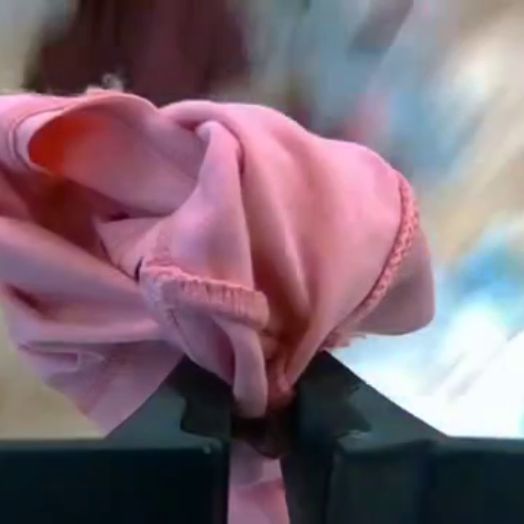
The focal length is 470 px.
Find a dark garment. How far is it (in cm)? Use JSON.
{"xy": [160, 42], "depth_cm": 27.9}
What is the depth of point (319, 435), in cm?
6.9
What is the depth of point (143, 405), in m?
0.066
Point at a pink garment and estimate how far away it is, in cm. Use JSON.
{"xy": [185, 230], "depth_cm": 8.2}
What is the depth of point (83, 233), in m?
0.104
